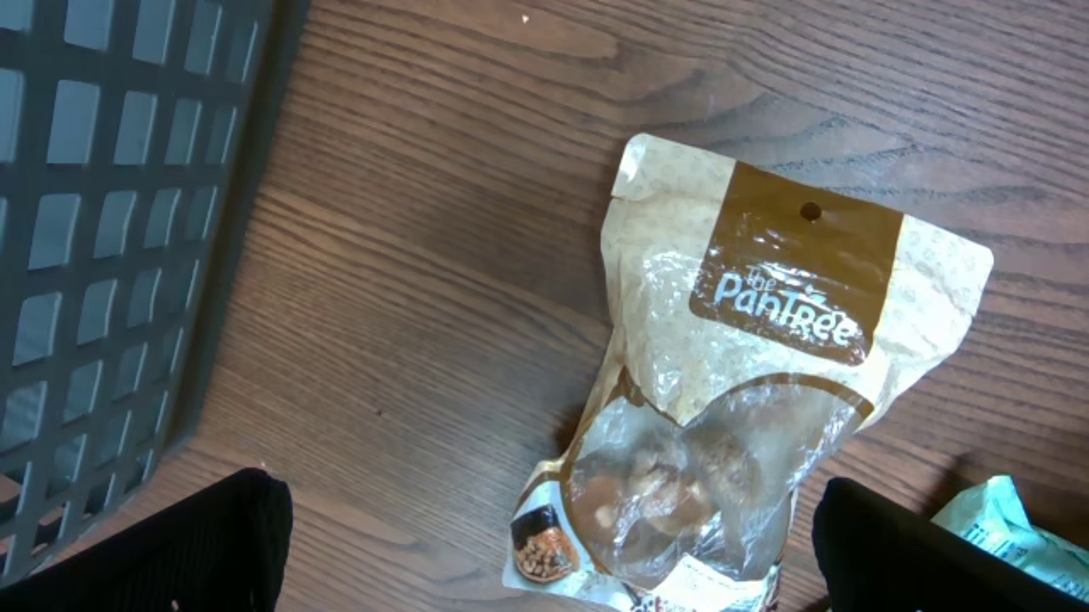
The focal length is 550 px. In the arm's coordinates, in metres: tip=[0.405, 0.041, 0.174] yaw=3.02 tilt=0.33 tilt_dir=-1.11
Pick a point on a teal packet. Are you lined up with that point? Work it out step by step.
Teal packet: pixel (984, 517)
Going straight down, the gripper lands at: (611, 323)
Error right in the picture ≈ 0.156 m
Error up in the picture ≈ -0.073 m
Picture right, in the arm's axes = (cos(yaw), sin(yaw)) = (cos(3.02), sin(3.02)) = (-0.993, 0.121)
Picture up, in the arm's axes = (-sin(yaw), cos(yaw)) = (-0.121, -0.993)
Move = error right · picture right + error up · picture up = 0.156 · (-0.993, 0.121) + (-0.073) · (-0.121, -0.993) = (-0.146, 0.091) m
New position = tip + move = (0.405, 0.041) + (-0.146, 0.091) = (0.259, 0.132) m
Length of the move = √((-0.146)² + 0.091²) = 0.172 m
Lined up (within 0.02 m)? 0.172 ≥ 0.02, so no
